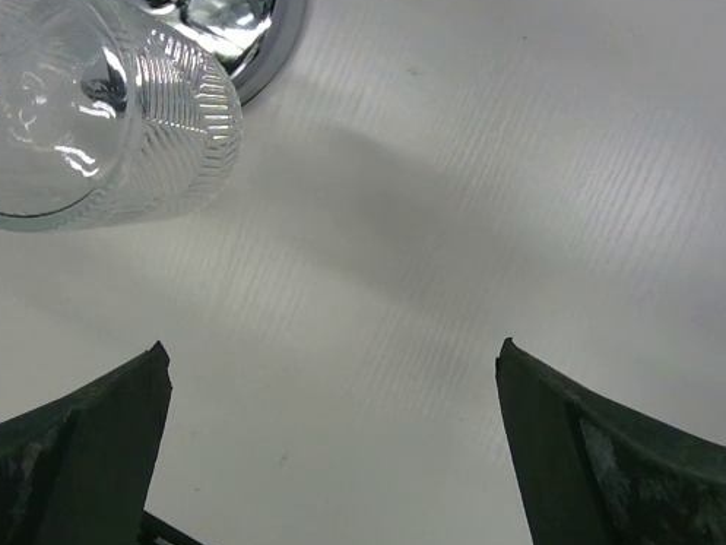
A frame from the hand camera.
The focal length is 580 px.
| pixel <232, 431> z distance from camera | 14 in |
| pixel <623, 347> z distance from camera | 12 in |
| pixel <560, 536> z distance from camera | 4 in |
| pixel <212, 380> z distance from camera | 14 in |
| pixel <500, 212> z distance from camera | 12 in |
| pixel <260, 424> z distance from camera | 14 in |
